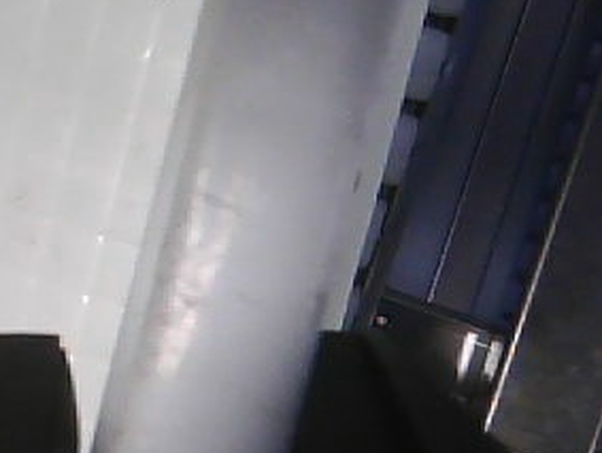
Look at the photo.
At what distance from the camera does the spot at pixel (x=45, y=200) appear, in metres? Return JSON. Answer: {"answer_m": 0.313}
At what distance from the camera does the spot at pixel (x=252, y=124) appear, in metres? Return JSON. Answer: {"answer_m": 0.087}
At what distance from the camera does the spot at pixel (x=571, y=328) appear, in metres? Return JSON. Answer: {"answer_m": 0.392}
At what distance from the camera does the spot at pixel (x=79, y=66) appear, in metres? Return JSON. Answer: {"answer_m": 0.306}
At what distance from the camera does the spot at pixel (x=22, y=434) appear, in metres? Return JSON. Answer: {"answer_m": 0.091}
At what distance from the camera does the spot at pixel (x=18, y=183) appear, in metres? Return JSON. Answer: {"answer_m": 0.313}
